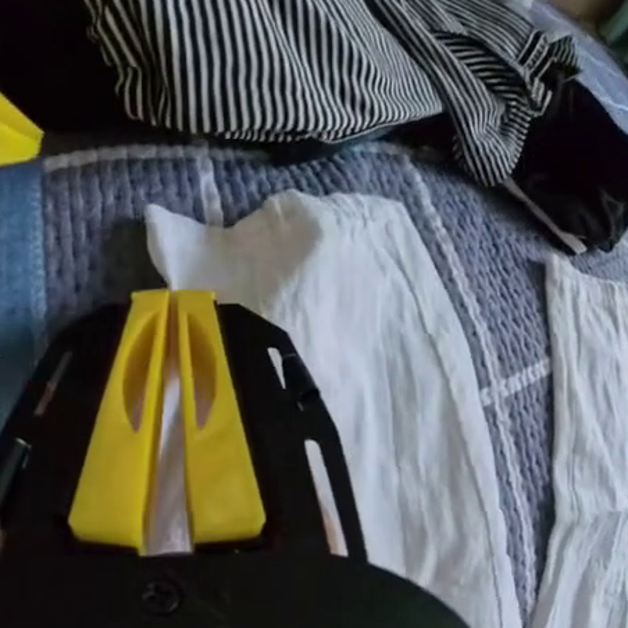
Give the depth of point (186,178) relative to the camera.
~7.8 inches
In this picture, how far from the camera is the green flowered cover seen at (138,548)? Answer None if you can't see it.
None
Find the grey quilted bed cover. Give the pixel, then the depth in inches. Answer None if you can't see it.
(299,172), 9.1 inches
